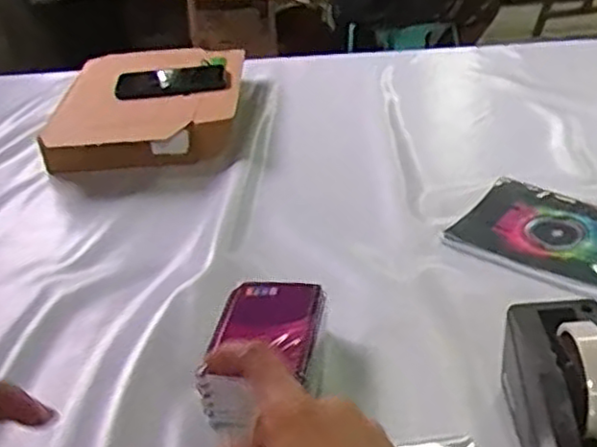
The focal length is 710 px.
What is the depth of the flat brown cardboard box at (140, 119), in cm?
112.5
